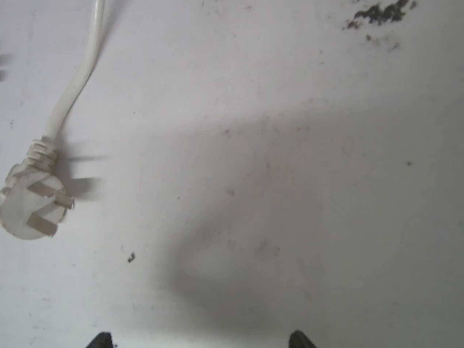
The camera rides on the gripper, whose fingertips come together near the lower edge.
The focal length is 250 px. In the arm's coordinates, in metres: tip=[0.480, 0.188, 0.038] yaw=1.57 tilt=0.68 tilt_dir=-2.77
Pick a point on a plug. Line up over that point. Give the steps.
Plug: at (35, 200)
Going straight down, the gripper lands at: (211, 325)
Gap right in the picture ≈ -0.079 m
Gap up in the picture ≈ 0.055 m
Picture right, in the arm's axes = (cos(yaw), sin(yaw)) = (cos(1.57), sin(1.57)) = (0.001, 1.000)
Picture up, in the arm's axes = (-sin(yaw), cos(yaw)) = (-1.000, 0.001)
Move = gap right × picture right + gap up × picture up = -0.079 × (0.001, 1.000) + 0.055 × (-1.000, 0.001) = (-0.055, -0.079) m
Goal = tip + move = (0.480, 0.188) + (-0.055, -0.079) = (0.425, 0.109) m
Length of the move = √((-0.055)² + (-0.079)²) = 0.096 m
Lined up to begin with (within 0.02 m)? 0.096 ≥ 0.02, so no
